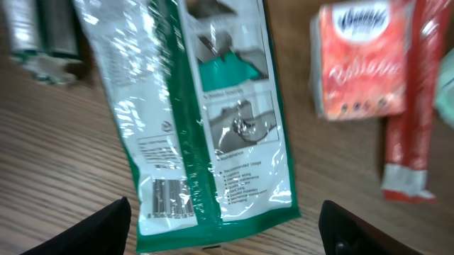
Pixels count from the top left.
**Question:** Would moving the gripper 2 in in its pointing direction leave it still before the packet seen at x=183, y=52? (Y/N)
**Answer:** Y

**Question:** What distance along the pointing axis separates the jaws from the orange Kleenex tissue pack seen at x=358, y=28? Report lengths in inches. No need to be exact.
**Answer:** 3 in

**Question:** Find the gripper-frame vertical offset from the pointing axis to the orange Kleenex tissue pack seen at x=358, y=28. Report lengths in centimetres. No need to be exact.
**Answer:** up 7 cm

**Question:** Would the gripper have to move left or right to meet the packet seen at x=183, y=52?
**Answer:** left

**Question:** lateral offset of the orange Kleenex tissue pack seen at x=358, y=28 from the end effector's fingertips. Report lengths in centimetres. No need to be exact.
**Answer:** right 8 cm

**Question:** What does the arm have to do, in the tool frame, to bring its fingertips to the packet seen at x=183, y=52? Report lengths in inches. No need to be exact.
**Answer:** left 1 in, up 2 in and forward 4 in

